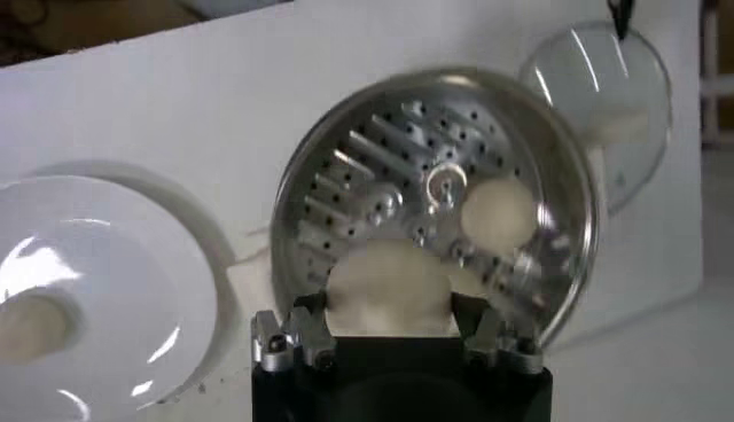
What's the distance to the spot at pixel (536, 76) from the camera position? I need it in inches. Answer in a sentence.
The distance from the camera to the spot at pixel (536, 76) is 20.8 inches.
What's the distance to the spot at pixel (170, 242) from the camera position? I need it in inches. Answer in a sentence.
The distance from the camera to the spot at pixel (170, 242) is 18.3 inches.
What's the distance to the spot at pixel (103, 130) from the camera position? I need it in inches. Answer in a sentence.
The distance from the camera to the spot at pixel (103, 130) is 17.2 inches.
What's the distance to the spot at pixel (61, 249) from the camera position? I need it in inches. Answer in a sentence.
The distance from the camera to the spot at pixel (61, 249) is 17.7 inches.
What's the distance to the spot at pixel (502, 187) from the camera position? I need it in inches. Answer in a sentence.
The distance from the camera to the spot at pixel (502, 187) is 14.6 inches.
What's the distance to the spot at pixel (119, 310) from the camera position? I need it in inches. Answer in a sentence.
The distance from the camera to the spot at pixel (119, 310) is 18.8 inches.
